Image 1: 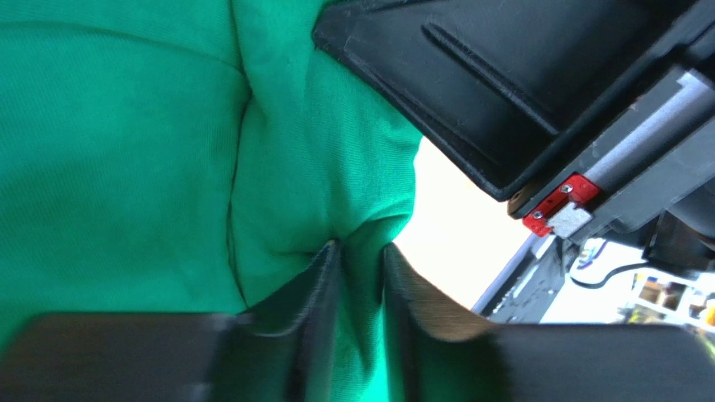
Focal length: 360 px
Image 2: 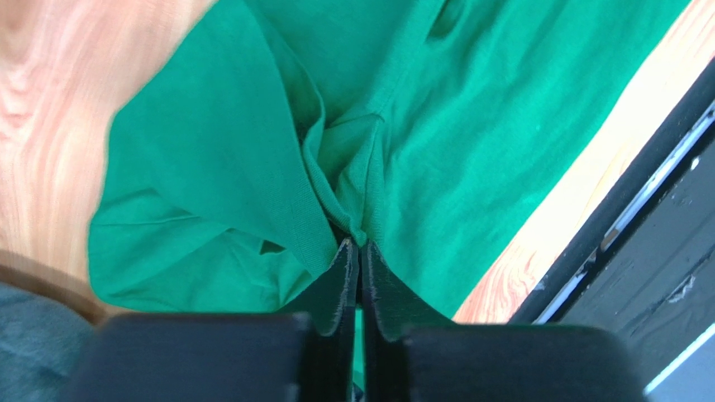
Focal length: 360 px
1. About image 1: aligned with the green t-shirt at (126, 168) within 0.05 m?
No.
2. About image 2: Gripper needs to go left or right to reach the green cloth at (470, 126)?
Confirmed: right.
